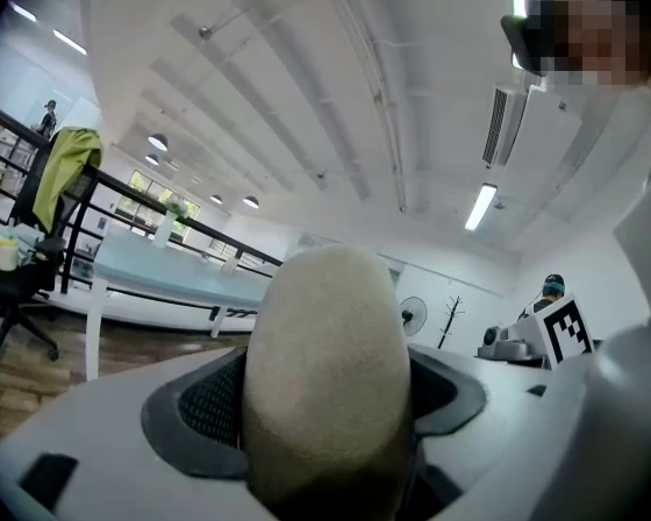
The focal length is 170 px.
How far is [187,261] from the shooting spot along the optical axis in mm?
944

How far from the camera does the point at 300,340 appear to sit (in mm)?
79

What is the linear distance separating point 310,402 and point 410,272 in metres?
4.151

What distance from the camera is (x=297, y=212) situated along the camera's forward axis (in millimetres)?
5641

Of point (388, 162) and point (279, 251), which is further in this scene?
point (279, 251)

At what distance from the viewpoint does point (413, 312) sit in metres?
3.157

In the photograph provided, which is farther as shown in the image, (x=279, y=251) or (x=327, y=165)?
(x=279, y=251)

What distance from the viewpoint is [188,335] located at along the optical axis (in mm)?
1302

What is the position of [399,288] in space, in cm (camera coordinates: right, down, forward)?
(165.8, 64.0, 373.2)

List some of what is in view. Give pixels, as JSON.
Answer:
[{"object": "yellow-green jacket", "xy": [59, 161]}, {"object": "black office chair", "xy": [8, 277]}]

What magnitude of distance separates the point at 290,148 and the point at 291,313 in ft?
15.572

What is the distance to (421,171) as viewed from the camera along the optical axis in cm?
285.0

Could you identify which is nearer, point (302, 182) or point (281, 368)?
point (281, 368)

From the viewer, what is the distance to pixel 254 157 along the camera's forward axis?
4334mm

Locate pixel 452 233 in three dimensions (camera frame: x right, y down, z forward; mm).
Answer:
(2975, -638, 3552)

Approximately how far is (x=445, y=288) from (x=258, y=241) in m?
5.691

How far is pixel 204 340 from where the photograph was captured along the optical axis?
137.9cm

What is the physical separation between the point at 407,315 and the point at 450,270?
141.7 centimetres
